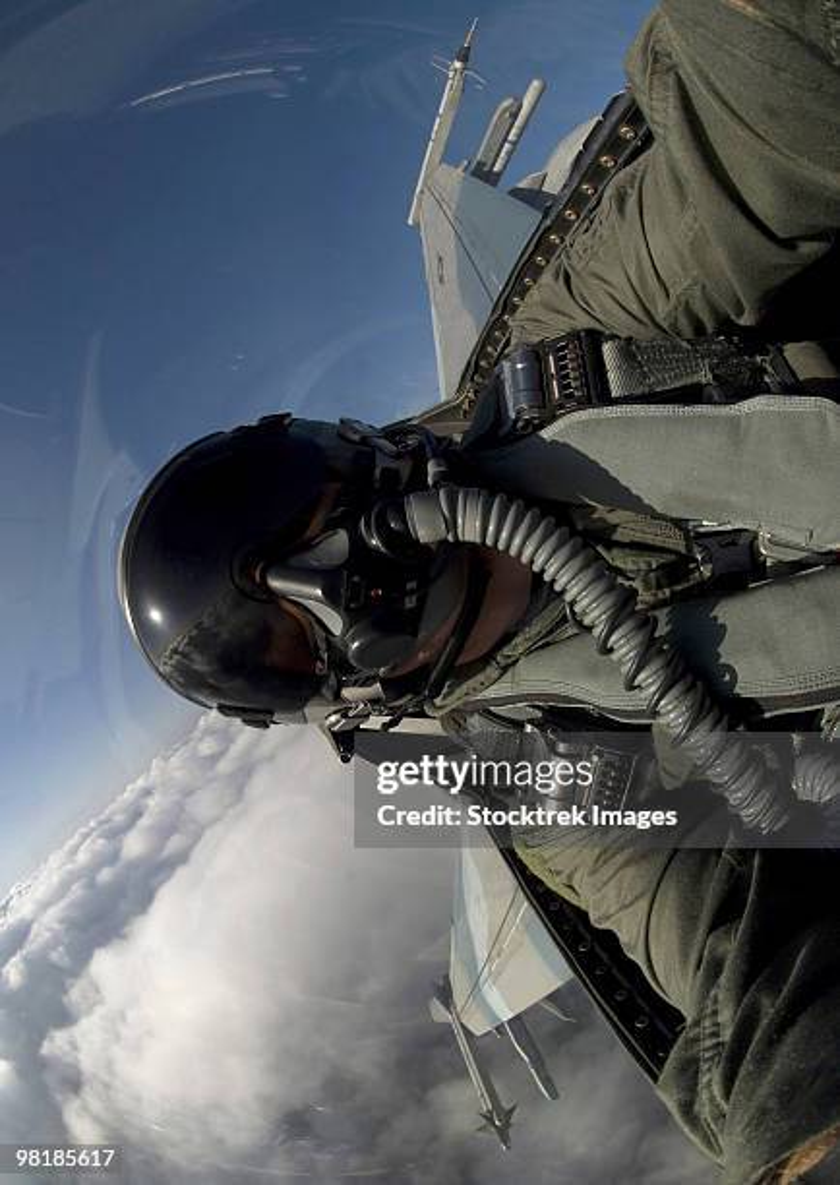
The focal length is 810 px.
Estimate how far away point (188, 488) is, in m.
0.668
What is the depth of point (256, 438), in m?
0.692
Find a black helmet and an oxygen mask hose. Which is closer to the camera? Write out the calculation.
Black helmet: pixel (254, 539), depth ~ 65.0 cm
Oxygen mask hose: pixel (614, 638), depth ~ 58.9 cm
Comparison: 58.9 < 65.0
Answer: oxygen mask hose
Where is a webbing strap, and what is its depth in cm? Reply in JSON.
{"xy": [693, 366], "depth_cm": 65.9}
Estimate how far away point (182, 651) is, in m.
0.680
